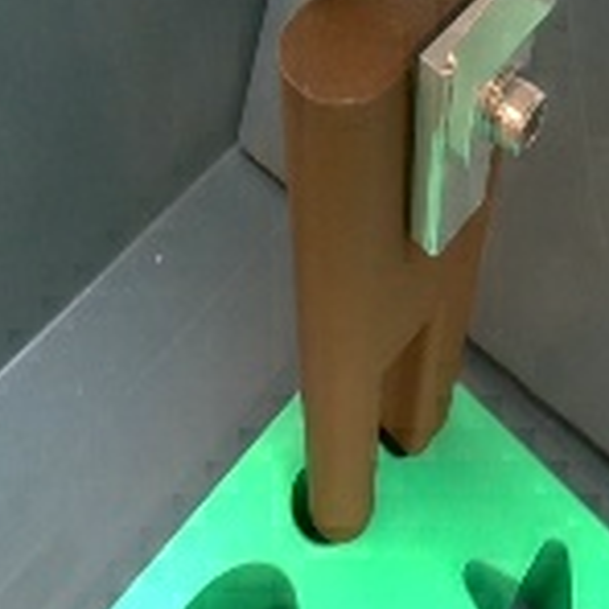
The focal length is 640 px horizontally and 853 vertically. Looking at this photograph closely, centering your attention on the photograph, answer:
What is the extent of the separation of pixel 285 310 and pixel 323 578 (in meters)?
0.134

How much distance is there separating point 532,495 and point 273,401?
12.9cm

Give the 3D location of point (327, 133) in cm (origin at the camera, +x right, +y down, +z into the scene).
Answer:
(0.4, -2.3, 11.3)

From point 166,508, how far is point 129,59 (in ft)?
0.544

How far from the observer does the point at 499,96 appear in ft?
0.364

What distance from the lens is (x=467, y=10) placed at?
11.3cm

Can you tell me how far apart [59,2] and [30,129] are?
0.045m

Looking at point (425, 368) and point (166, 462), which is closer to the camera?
point (425, 368)

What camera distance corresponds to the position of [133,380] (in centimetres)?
32.3

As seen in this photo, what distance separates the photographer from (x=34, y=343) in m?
0.336

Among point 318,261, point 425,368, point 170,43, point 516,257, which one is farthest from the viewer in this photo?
point 170,43

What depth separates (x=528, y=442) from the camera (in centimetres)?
29.5

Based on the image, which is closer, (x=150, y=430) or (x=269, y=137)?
(x=150, y=430)

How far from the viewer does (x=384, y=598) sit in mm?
219

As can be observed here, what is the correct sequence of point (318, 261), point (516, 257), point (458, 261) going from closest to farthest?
point (318, 261) → point (458, 261) → point (516, 257)

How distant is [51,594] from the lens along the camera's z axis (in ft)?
0.909

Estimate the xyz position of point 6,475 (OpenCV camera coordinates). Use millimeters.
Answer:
(-135, 58, 303)

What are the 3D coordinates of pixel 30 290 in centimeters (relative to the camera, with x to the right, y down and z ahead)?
(-13.4, -0.5, 32.8)

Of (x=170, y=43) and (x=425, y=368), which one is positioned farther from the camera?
(x=170, y=43)

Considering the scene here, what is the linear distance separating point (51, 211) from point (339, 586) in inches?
7.87

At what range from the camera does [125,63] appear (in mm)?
326

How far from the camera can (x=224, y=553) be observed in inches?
9.03

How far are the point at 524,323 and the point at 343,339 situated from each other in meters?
0.176
